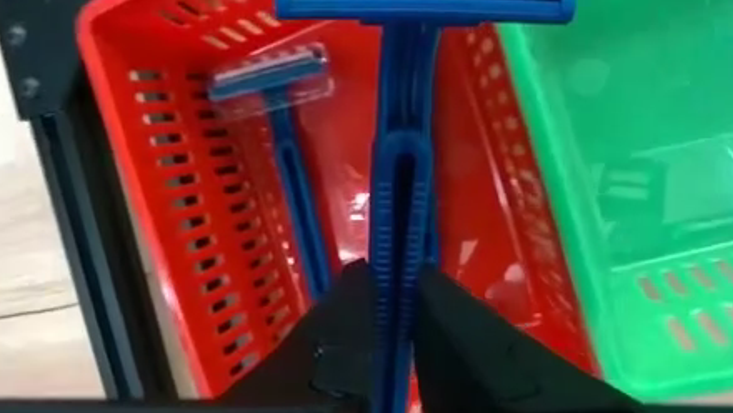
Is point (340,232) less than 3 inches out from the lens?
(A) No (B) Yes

A

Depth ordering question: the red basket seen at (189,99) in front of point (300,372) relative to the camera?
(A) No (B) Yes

A

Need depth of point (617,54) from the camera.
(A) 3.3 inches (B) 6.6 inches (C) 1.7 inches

B

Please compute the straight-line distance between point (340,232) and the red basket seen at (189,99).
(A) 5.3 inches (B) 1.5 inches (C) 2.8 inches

C

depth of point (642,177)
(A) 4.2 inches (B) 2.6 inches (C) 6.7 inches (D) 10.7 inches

C

